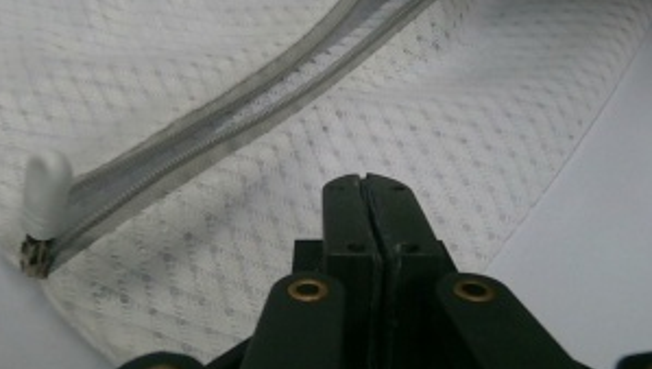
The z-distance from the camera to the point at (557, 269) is 14.5 centimeters.
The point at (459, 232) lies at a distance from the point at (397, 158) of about 2.9 centimeters.
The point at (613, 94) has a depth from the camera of 18.4 centimeters.
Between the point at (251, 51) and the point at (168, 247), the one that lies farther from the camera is the point at (251, 51).
